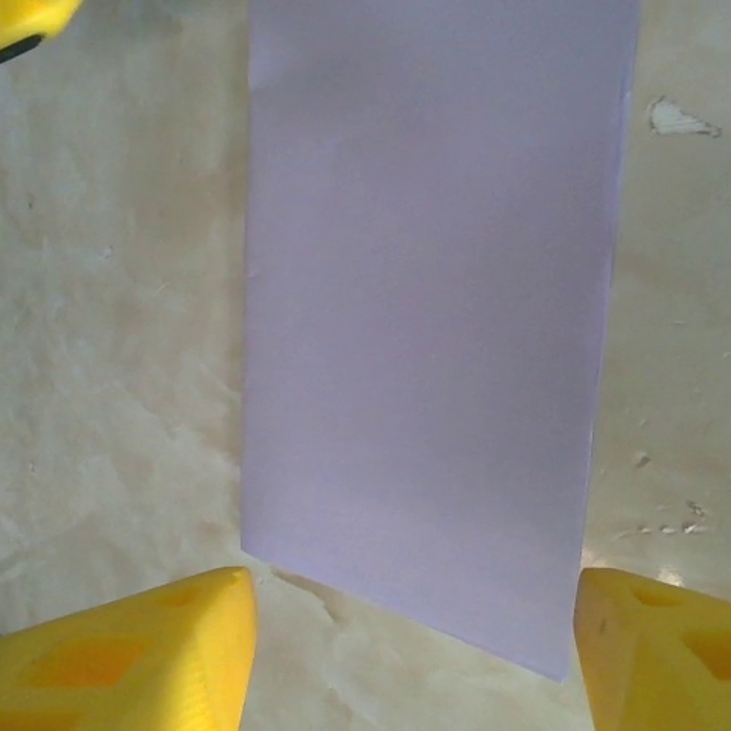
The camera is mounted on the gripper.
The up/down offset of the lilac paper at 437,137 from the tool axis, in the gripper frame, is 2.4 in up.
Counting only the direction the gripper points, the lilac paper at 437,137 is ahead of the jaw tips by 2.7 in.
